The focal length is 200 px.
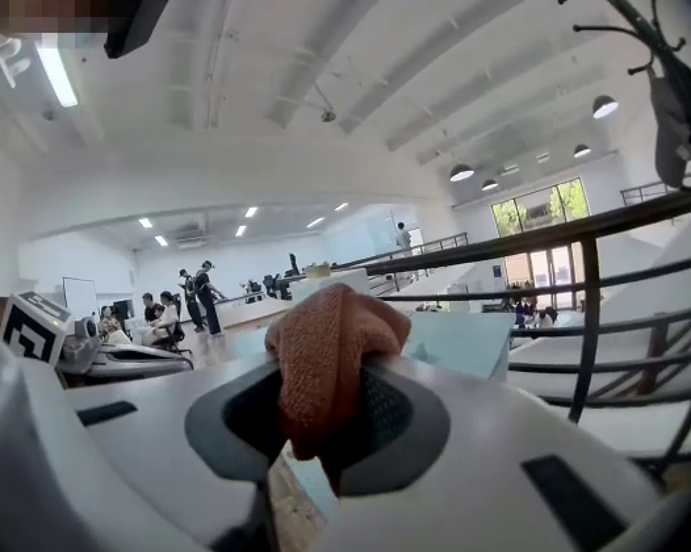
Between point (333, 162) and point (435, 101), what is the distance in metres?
2.539

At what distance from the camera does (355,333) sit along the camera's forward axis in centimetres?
9.1

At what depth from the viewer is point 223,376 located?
6.8 centimetres

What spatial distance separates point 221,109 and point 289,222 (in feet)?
11.445

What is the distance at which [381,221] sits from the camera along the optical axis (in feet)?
18.138

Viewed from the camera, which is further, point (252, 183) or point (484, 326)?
point (252, 183)

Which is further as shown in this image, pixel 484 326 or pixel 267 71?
pixel 267 71

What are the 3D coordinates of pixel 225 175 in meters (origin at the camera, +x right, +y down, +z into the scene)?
(-1.716, -1.429, 2.316)

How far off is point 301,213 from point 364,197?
1944 millimetres

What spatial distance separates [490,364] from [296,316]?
0.558 m

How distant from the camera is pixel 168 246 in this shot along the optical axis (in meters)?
4.270

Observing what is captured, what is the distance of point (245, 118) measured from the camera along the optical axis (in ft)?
7.738

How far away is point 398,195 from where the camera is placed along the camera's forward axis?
474.7 centimetres

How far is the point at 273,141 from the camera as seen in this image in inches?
110.25

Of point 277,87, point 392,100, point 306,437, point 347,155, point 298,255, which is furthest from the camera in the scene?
point 298,255

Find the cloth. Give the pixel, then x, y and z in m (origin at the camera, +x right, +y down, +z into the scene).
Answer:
(323, 363), at (-0.009, 0.037, 0.081)

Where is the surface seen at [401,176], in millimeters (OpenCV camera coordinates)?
(1534, -2591, 4842)

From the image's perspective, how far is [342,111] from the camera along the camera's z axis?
9.913 feet
